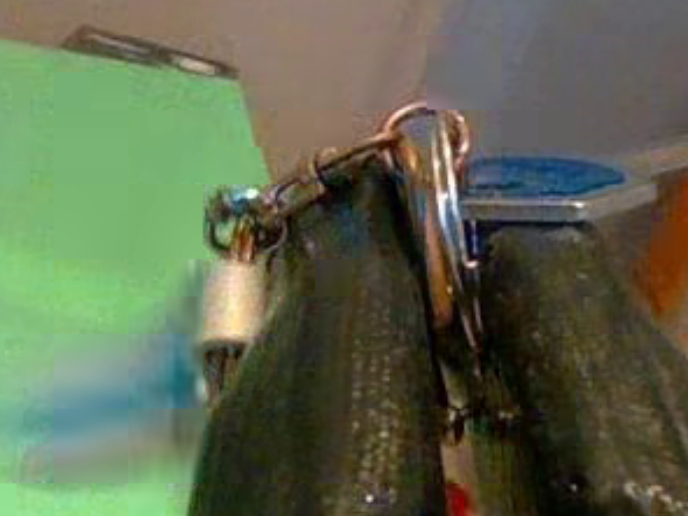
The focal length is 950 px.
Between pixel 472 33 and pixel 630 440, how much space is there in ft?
3.292

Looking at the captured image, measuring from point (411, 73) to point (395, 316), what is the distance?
99.9 cm

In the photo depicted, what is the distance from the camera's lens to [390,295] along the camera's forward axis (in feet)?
0.245

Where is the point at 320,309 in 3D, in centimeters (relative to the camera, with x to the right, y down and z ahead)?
(-0.2, 0.4, 7.3)

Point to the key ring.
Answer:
(427, 199)

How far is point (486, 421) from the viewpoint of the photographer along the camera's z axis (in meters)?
0.078

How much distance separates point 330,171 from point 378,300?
21 millimetres

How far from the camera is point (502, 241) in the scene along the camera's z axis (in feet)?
0.272

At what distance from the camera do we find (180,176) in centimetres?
57.2

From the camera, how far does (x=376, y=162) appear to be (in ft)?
0.294

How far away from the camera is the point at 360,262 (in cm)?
7.7

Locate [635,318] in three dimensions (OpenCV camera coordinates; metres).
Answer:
(0.022, 0.005, 0.072)

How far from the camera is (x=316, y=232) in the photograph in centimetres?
8.4

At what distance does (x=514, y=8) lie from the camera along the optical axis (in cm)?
100.8
